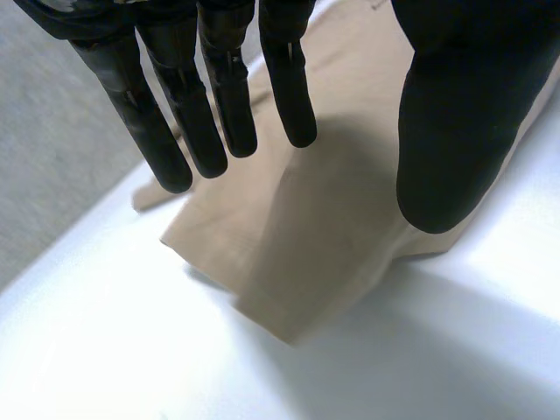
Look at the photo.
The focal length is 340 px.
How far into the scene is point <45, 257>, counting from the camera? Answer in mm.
592 millimeters
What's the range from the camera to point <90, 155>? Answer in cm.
64 centimeters
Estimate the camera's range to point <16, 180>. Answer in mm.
584 millimeters
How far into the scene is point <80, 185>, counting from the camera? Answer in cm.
64 centimeters
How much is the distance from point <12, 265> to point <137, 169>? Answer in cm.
27 centimeters
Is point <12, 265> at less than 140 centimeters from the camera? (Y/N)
Y
